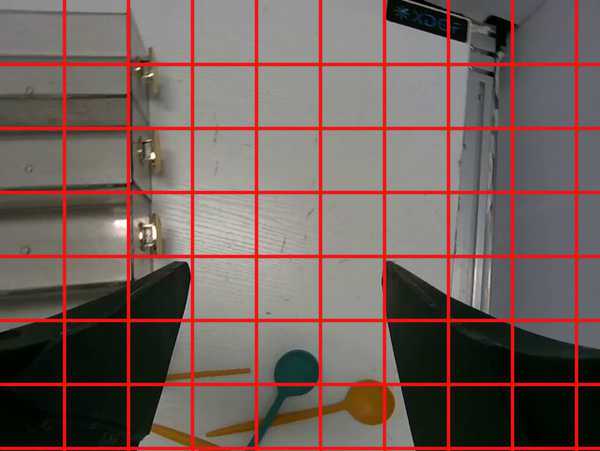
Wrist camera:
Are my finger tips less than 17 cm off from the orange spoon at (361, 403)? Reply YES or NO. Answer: NO
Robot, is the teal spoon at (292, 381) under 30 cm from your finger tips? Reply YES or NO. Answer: YES
